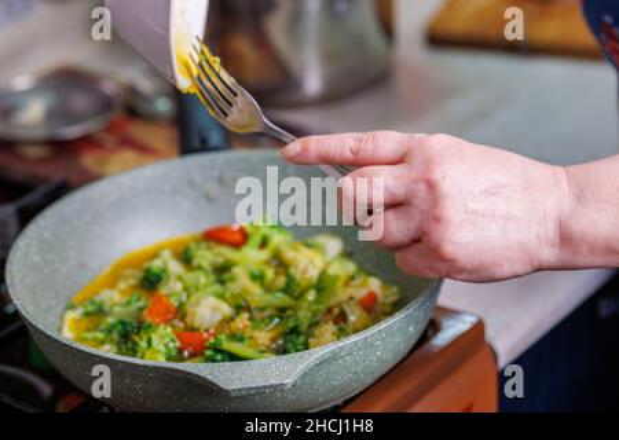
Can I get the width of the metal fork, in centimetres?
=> Roughly 2.5cm.
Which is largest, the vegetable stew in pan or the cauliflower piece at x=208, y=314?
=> The vegetable stew in pan.
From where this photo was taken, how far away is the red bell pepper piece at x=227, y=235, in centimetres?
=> Roughly 109.6cm.
